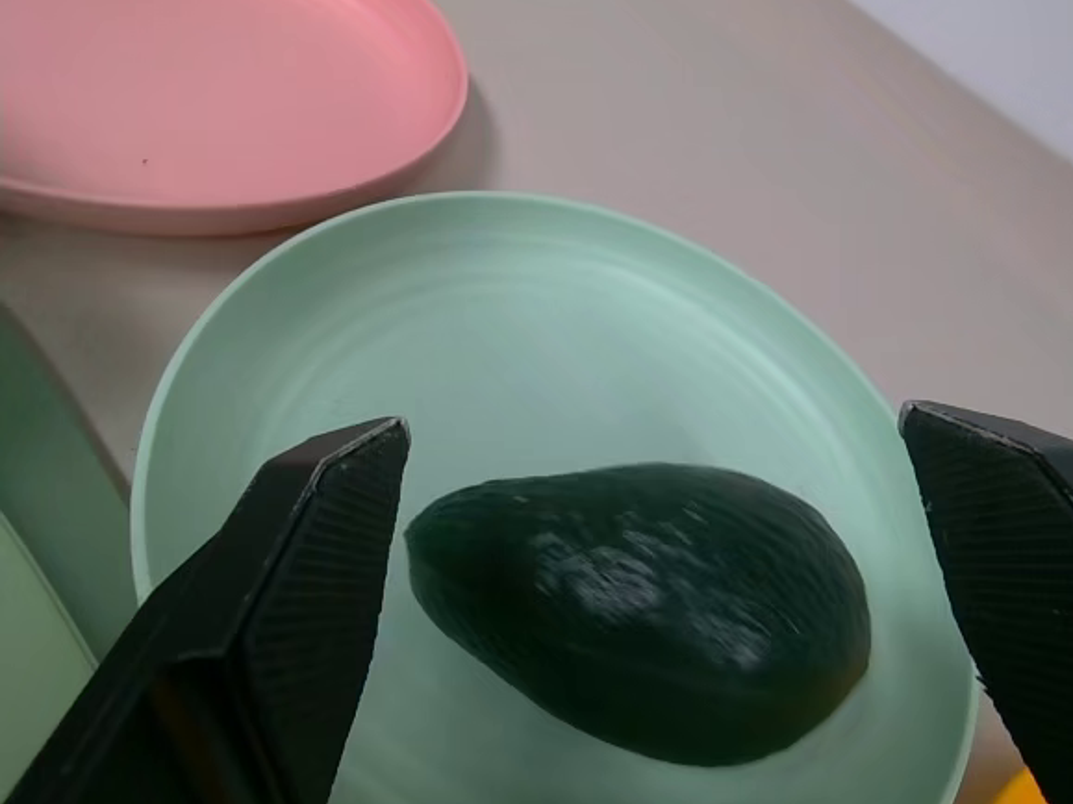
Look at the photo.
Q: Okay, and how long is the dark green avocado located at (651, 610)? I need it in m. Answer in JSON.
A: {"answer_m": 0.082}
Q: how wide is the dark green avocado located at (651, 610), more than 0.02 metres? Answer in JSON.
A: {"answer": true}
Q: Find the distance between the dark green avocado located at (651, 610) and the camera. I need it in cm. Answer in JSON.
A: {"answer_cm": 11.6}
